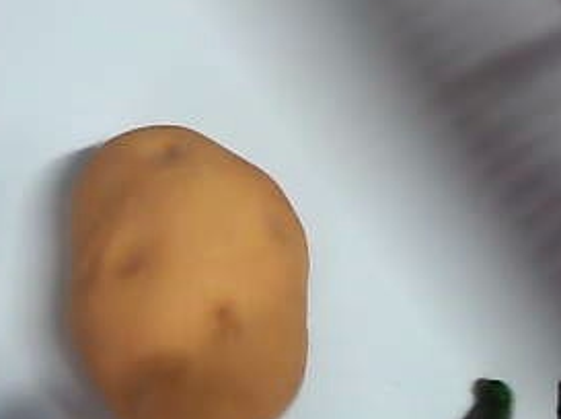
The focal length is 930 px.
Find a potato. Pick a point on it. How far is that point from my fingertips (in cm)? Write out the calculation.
Where the fingertips would meet: pixel (251, 403), depth ~ 13.3 cm
Potato: pixel (188, 294), depth ~ 22.7 cm
Forward = object depth - fingertip depth = 22.7 - 13.3 = 9.4 cm
Right of the fingertips ~ -1.5 cm
Down from the fingertips ~ -0.7 cm
Distance = sqrt(forward**2 + right**2 + down**2) = sqrt(9.4**2 + (-1.5)**2 + (-0.7)**2) = 9.5 cm
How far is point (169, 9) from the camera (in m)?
0.330
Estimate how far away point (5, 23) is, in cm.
31.0
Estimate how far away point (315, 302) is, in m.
0.306
